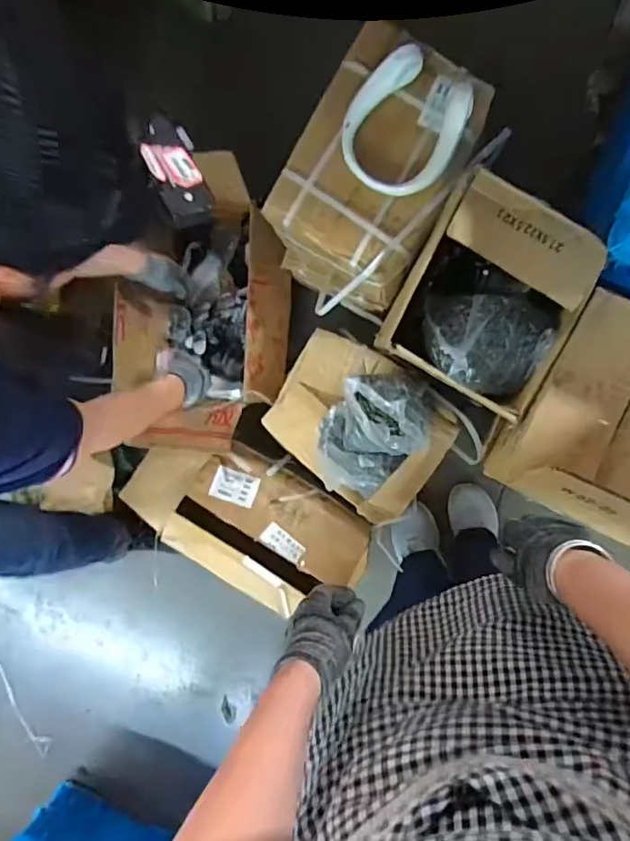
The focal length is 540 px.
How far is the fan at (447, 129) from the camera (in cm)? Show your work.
Edges: (464, 80), (380, 194)
Physical size ≈ 20.6 cm
Apparent size = √((464 − 380)² + (194 − 80)²) = 142 px
Depth = focal length × physical size / apparent size = 540 × 20.6 / 142 = 78.3 cm
